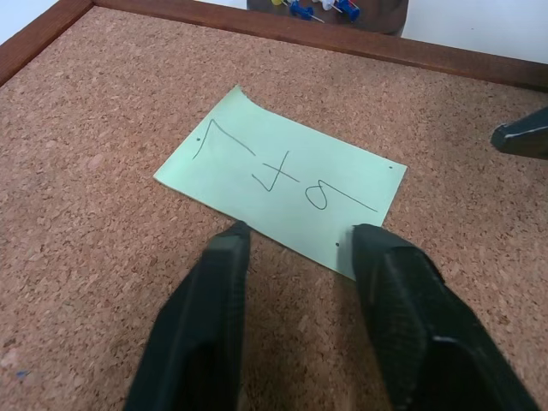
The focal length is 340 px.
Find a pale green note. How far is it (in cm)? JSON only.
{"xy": [300, 184], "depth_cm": 11.8}
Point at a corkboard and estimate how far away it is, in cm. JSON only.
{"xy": [99, 241], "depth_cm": 10.5}
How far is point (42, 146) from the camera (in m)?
0.125
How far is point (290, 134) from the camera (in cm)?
13.0
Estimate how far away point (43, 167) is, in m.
0.120
